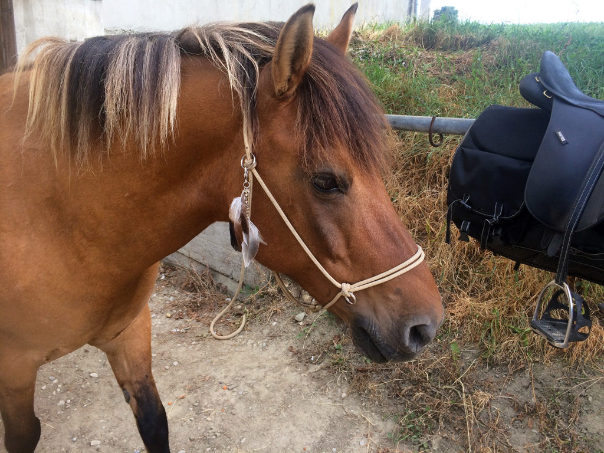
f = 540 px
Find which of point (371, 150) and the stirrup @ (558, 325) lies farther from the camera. stirrup @ (558, 325)
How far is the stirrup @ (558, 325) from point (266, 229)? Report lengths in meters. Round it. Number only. 0.77
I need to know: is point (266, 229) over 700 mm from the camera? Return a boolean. true
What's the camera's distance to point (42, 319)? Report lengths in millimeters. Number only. 1294
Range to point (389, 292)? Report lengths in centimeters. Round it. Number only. 113
